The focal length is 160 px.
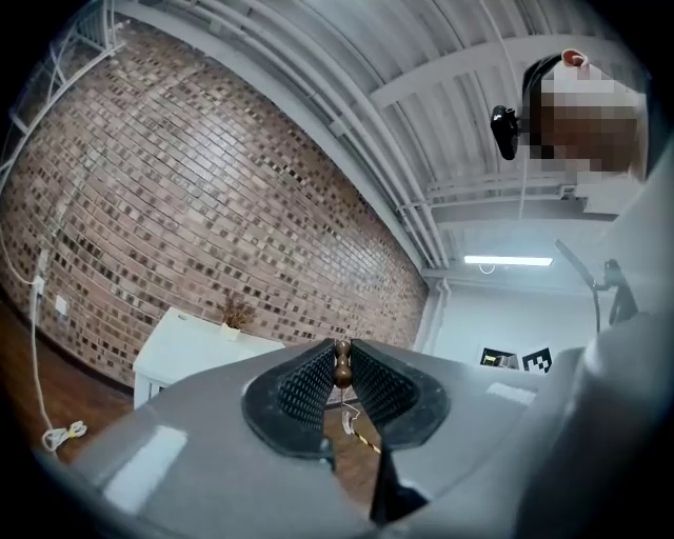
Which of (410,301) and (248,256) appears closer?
(248,256)

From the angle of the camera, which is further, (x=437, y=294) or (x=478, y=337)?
(x=437, y=294)

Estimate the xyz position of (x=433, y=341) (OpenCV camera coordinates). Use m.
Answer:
(1.844, 1.514, 2.652)

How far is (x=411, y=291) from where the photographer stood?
2.66 meters

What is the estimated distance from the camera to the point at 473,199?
1323mm

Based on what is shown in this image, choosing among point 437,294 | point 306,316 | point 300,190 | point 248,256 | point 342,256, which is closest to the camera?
point 248,256

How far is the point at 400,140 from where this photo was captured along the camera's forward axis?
137.5cm

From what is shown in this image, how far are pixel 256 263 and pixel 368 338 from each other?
157.2 cm

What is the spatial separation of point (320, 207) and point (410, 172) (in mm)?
915

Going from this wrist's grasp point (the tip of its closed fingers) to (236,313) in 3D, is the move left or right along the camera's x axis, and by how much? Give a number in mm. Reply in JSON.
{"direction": "left", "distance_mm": 537}

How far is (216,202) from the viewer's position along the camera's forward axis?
2.573ft

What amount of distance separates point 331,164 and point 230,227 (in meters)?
1.04

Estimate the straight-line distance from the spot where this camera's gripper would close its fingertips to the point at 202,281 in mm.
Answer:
1038

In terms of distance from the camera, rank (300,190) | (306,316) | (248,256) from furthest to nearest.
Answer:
(306,316), (300,190), (248,256)

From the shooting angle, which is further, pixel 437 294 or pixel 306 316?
pixel 437 294

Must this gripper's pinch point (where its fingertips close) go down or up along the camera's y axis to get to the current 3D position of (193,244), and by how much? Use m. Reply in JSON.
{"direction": "up", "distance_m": 0.164}

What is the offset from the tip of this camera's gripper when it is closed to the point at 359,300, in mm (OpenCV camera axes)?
(222, 346, 1592)

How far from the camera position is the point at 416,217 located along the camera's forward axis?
1.78 meters

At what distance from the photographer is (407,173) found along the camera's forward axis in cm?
132.5

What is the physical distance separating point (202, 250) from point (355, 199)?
139.4 centimetres

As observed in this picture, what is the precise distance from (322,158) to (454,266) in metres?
2.76

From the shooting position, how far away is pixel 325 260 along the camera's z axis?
1.37 m

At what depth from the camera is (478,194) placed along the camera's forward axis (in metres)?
1.40

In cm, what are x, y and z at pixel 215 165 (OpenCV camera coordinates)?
(-76.2, -61.0, 74.4)

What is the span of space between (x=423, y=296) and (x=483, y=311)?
4.084ft

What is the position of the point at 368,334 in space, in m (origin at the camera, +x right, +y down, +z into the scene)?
(0.365, 0.871, 1.857)

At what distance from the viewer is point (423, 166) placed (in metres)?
1.56
